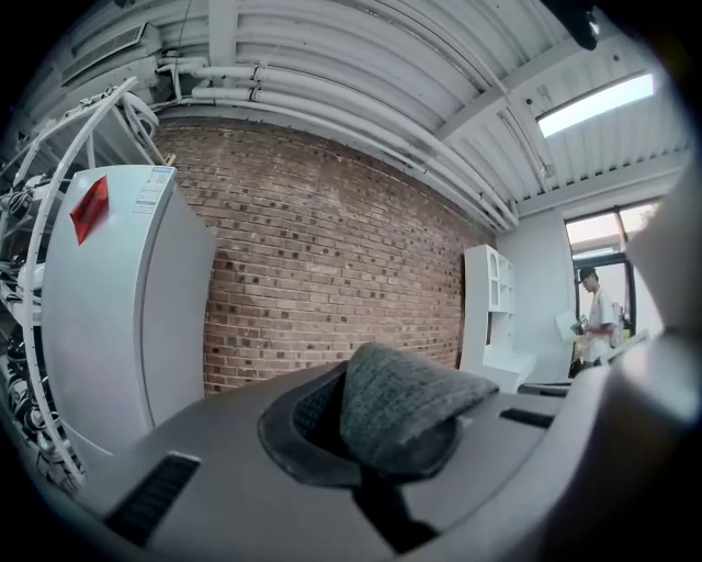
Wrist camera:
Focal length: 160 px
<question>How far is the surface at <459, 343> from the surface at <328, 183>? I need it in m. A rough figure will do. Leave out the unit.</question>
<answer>1.93</answer>
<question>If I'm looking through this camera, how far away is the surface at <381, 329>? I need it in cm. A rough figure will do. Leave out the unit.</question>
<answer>114</answer>
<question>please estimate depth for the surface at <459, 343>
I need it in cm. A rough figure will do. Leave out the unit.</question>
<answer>151</answer>
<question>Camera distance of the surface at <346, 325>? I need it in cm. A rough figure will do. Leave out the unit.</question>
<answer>104</answer>
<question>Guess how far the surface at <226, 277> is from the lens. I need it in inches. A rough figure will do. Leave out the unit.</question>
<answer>31</answer>
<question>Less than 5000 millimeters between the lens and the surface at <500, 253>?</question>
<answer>yep</answer>
